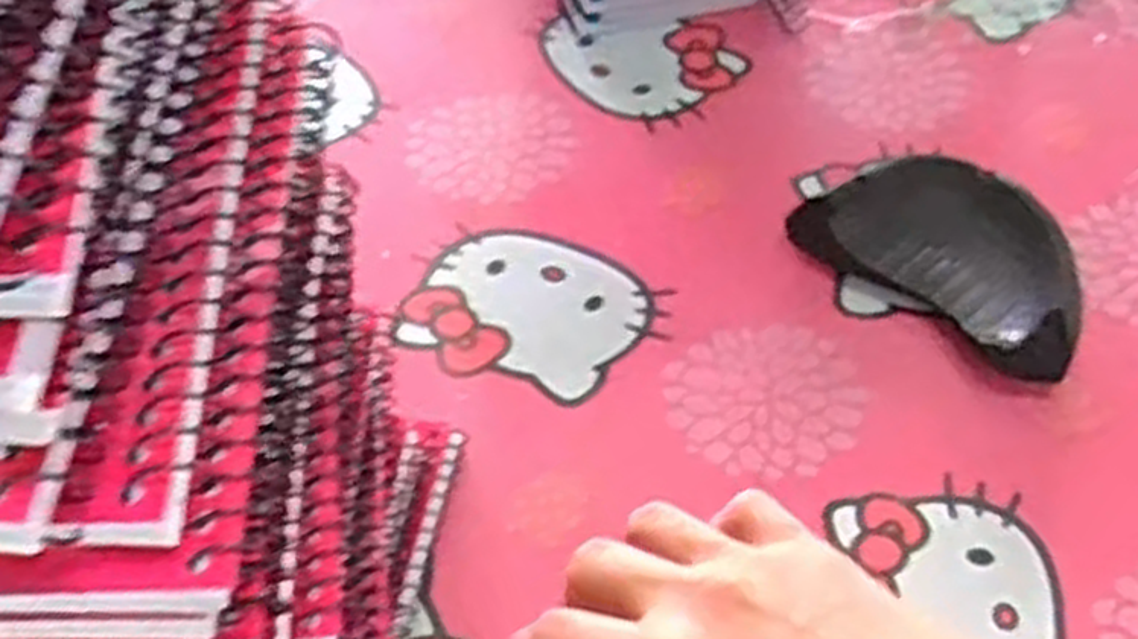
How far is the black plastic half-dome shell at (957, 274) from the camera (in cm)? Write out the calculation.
Edge pixels: (788, 214), (1077, 343)
Actual size ≈ 11.4 cm
Apparent size = √((1077 − 788)² + (343 − 214)²) = 316 px
Focal length ≈ 1220 px
Distance = focal length × actual size ÷ apparent size = 1220 × 11.4 ÷ 316 = 44.0 cm
